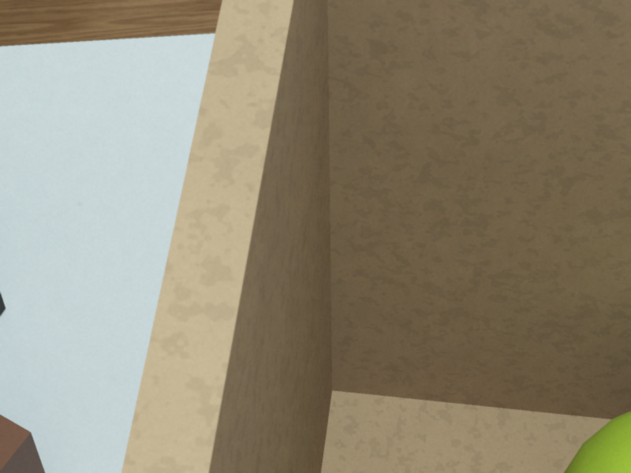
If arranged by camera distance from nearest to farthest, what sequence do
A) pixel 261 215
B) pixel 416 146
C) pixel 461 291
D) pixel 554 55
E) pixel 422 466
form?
pixel 261 215 < pixel 554 55 < pixel 416 146 < pixel 461 291 < pixel 422 466

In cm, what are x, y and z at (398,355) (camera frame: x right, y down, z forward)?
(2.4, 3.4, 45.1)

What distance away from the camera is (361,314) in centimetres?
43.5

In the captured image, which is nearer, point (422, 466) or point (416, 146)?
point (416, 146)

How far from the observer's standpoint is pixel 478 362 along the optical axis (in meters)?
0.448

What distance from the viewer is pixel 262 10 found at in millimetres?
267

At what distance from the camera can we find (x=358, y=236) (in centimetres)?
40.4

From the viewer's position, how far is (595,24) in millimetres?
329

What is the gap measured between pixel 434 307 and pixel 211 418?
0.687 ft

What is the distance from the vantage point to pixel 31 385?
1.570ft

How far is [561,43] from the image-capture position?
1.100ft

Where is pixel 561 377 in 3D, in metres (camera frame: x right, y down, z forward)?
(0.070, 0.040, 0.449)

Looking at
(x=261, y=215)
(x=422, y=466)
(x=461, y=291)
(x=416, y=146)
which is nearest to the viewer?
(x=261, y=215)

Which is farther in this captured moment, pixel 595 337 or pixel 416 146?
pixel 595 337

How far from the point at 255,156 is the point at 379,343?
0.203 m

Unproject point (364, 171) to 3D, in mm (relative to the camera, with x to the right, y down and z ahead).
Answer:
(12, -16, 381)

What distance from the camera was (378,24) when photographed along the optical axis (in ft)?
1.107

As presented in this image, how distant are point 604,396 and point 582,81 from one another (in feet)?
0.456

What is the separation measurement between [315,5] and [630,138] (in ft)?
0.294

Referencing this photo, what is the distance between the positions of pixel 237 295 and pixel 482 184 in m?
0.154

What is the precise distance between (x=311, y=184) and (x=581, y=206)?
79 millimetres

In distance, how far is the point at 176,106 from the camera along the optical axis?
539mm

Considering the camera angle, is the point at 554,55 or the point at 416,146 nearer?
the point at 554,55
